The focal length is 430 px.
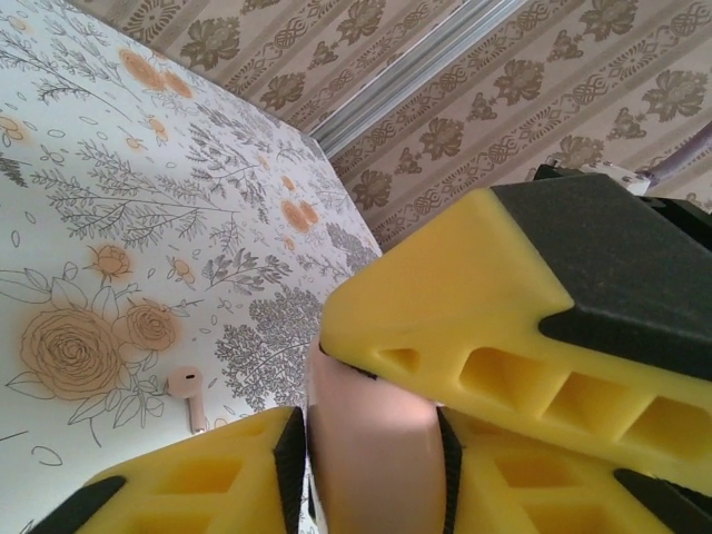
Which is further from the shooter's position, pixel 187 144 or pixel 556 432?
pixel 187 144

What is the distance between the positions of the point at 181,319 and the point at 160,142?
0.496 feet

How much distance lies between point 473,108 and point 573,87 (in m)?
0.138

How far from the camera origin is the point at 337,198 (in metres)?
0.596

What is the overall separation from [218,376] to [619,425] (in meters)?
0.214

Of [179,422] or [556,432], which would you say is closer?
[556,432]

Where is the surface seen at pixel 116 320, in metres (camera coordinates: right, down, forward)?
(-0.115, 0.025, 0.203)

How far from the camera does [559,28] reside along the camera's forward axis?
0.606m

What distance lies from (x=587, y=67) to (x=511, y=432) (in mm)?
668

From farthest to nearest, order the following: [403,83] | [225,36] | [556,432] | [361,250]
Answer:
[403,83] → [361,250] → [225,36] → [556,432]

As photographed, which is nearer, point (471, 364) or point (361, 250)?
point (471, 364)

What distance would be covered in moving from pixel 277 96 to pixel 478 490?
61.4 cm

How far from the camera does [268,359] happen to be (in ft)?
0.921

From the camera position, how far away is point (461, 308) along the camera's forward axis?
6.0 cm

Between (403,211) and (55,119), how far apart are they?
514 millimetres

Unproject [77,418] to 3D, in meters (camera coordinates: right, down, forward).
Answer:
(-0.109, 0.058, 0.165)

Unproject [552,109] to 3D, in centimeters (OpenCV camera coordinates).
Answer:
(27.3, -22.4, 61.0)

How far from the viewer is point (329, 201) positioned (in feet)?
1.836

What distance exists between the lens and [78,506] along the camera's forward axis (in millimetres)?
56

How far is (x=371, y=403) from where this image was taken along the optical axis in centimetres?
6.9

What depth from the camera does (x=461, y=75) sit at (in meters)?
0.659

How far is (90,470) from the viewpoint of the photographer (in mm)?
159

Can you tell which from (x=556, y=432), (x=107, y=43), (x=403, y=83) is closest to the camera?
(x=556, y=432)
